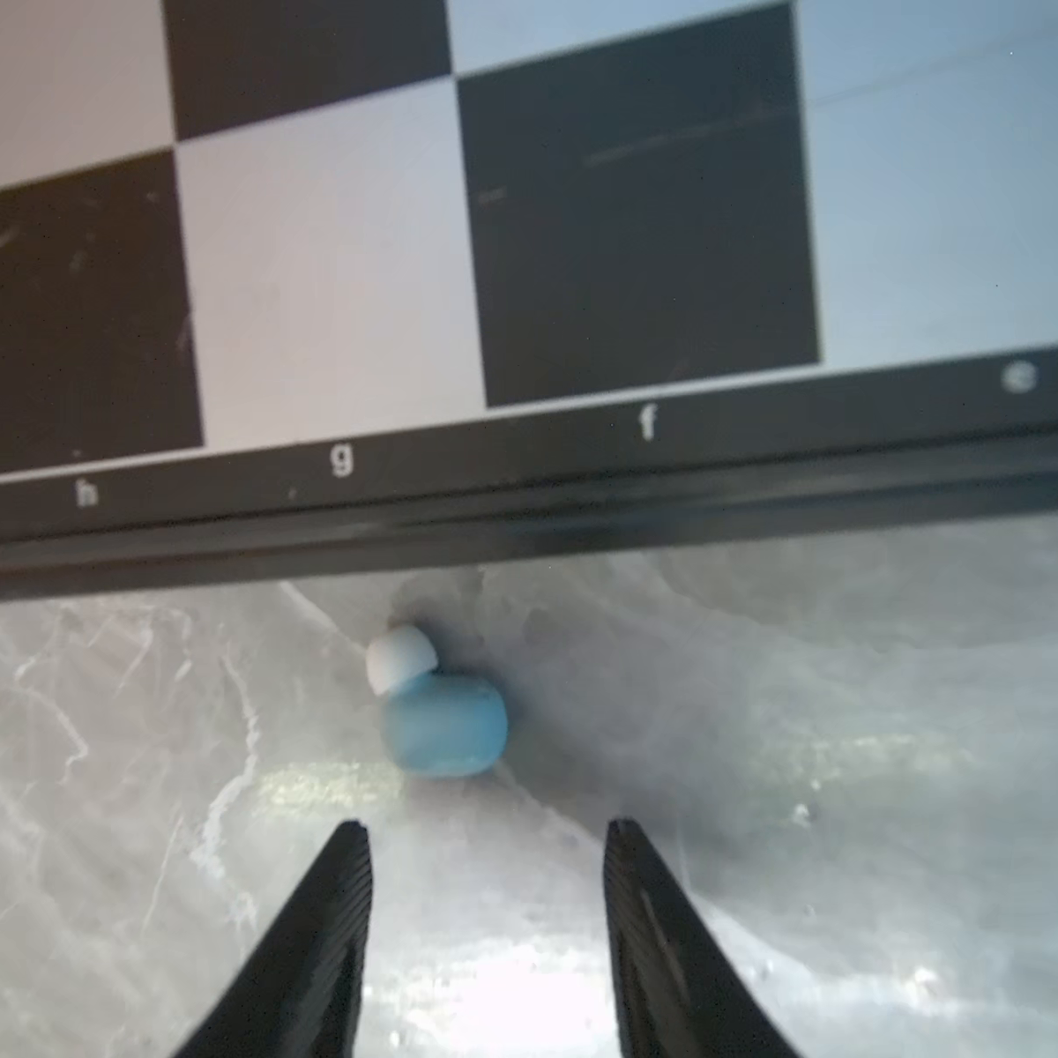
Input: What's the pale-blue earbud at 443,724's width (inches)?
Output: 0.8 in
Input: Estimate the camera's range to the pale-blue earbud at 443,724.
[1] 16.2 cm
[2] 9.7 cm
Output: 2
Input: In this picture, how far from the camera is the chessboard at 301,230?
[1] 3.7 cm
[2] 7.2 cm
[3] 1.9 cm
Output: 2
